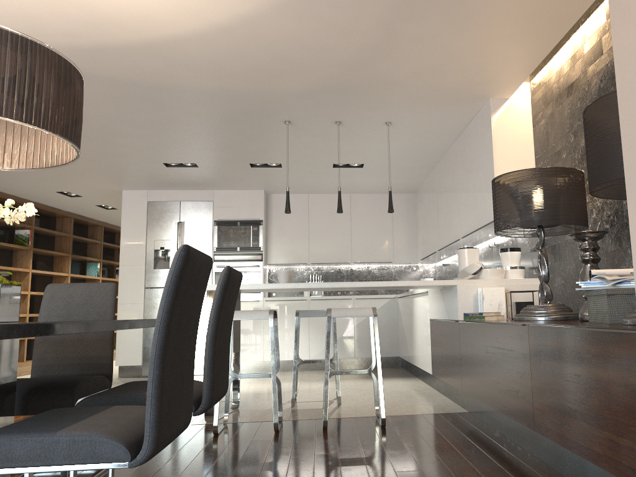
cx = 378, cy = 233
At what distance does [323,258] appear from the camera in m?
7.87

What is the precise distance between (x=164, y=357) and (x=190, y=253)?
0.28 m

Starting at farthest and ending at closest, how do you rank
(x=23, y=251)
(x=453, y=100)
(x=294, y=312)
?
1. (x=23, y=251)
2. (x=294, y=312)
3. (x=453, y=100)

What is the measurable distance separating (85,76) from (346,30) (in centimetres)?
199

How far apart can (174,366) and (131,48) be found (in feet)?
9.11

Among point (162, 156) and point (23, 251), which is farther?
point (23, 251)

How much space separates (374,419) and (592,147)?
2.54 metres

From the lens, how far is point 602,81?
3.41 metres

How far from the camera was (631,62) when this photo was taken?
141 centimetres

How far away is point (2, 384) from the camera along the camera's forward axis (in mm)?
2175

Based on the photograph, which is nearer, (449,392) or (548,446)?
(548,446)

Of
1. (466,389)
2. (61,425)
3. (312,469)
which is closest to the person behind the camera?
(61,425)

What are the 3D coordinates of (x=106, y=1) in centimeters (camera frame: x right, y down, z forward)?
(-150, -128, 302)

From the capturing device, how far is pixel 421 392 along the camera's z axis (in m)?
5.19

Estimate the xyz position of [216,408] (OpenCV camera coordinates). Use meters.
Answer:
(-1.05, 1.14, 3.53)

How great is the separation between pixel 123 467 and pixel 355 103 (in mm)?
3648

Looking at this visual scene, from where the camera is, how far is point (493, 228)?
4792 millimetres

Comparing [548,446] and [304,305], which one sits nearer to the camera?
[548,446]

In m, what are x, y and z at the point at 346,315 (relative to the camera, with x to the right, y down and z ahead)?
(-0.21, 0.57, 3.74)

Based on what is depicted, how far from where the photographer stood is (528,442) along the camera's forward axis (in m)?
2.93

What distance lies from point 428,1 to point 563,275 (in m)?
2.14

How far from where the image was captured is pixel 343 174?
6.90 metres

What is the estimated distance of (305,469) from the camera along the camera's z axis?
2712 millimetres
